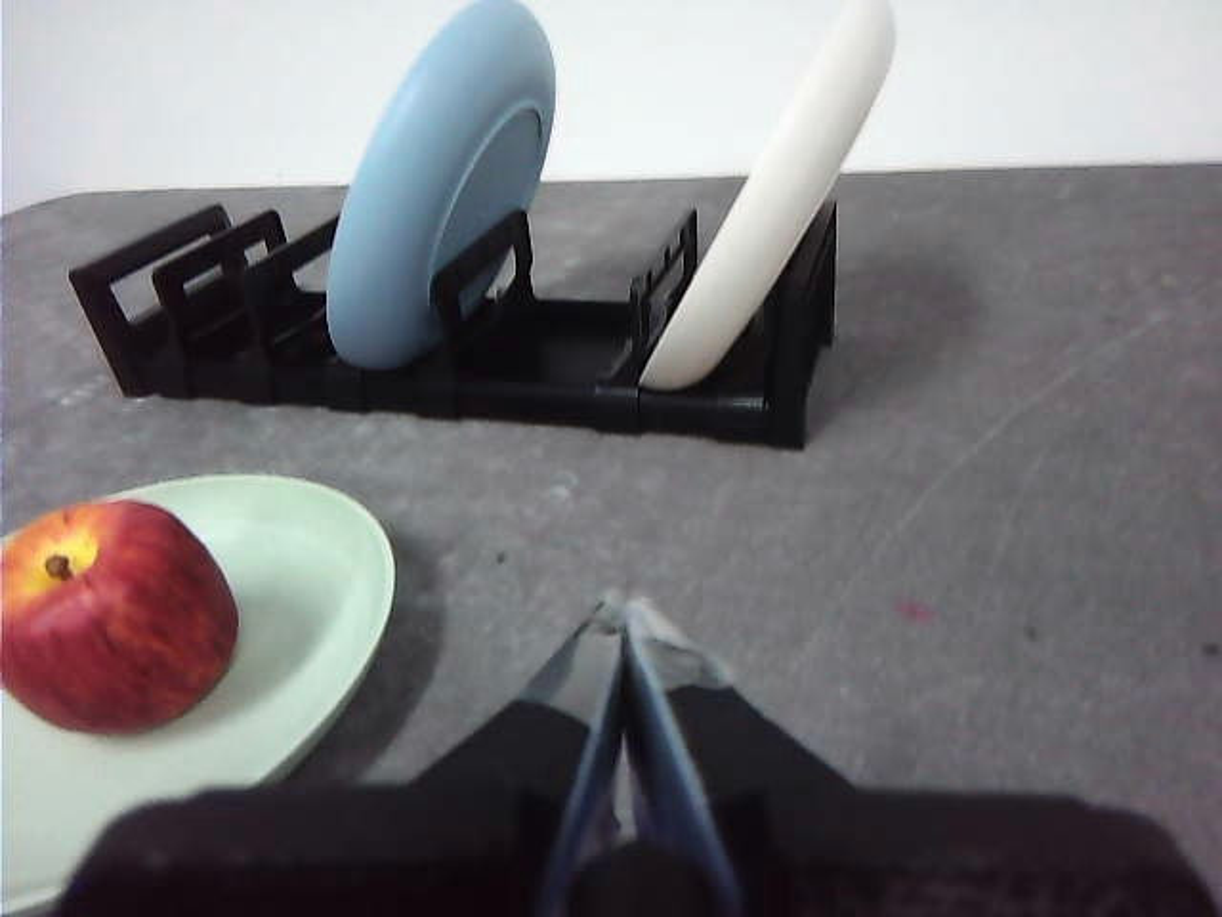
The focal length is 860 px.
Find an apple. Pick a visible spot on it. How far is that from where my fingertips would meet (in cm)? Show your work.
Where the fingertips would meet: at (625, 621), depth ~ 13.4 cm
Apple: at (121, 610), depth ~ 25.5 cm
Forward = object depth - fingertip depth = 25.5 - 13.4 = 12.1 cm
Right of the fingertips ~ -14.9 cm
Down from the fingertips ~ 2.0 cm
Straight-line distance = sqrt(forward**2 + right**2 + down**2) = sqrt(12.1**2 + (-14.9)**2 + 2.0**2) = 19.3 cm
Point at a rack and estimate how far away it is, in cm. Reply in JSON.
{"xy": [205, 325], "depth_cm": 52.6}
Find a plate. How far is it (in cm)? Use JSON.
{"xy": [302, 554], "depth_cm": 35.7}
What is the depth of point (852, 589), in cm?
31.4
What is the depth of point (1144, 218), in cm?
57.2
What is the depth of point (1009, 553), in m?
0.322
